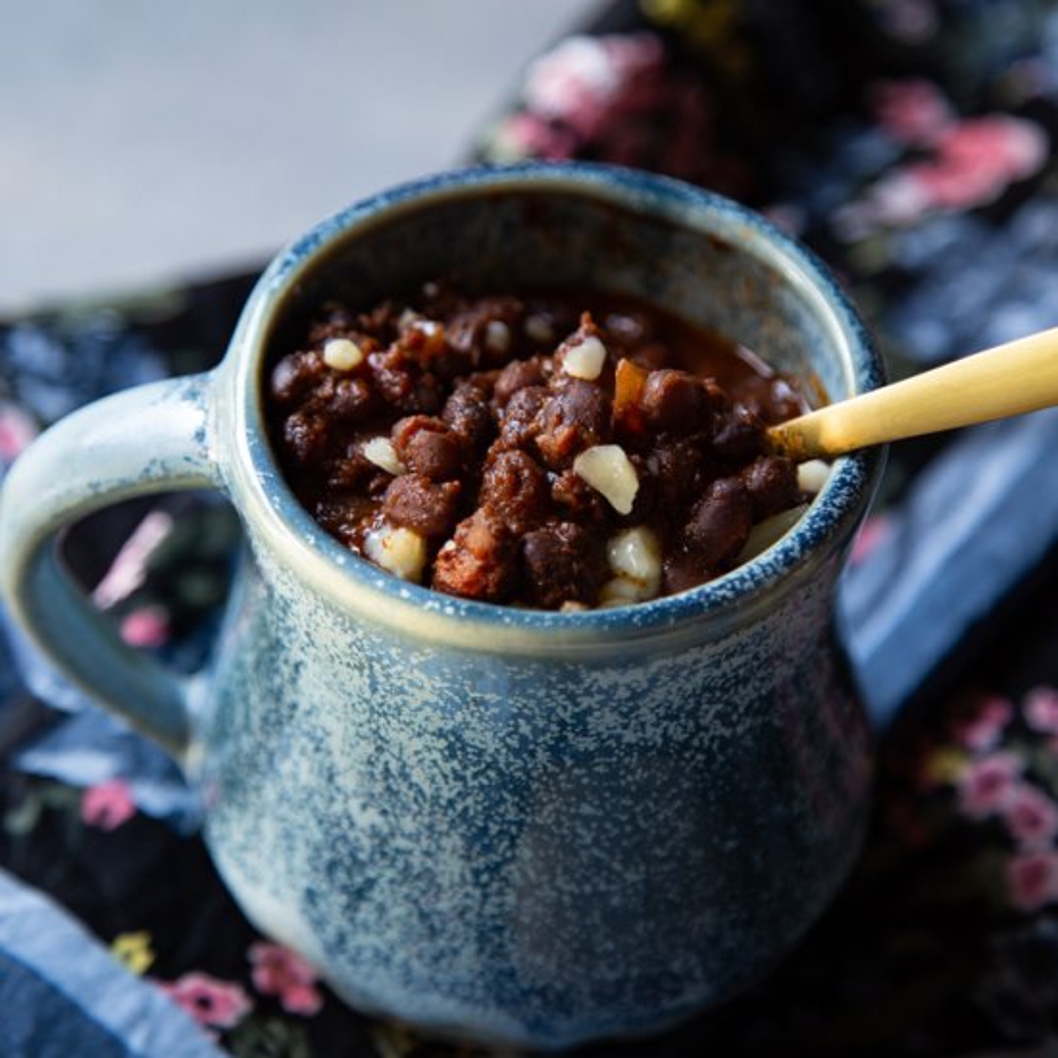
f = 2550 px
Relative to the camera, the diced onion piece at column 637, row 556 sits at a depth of 33.5 centimeters.
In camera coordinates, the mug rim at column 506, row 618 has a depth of 31.8 centimeters.
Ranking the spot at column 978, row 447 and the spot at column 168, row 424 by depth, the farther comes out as the spot at column 978, row 447.
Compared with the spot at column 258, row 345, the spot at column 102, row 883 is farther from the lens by 6.5 centimeters.
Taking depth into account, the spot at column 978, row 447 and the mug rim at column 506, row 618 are 19.4 centimeters apart.
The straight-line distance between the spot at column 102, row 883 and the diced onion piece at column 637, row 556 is 12.7 centimeters.
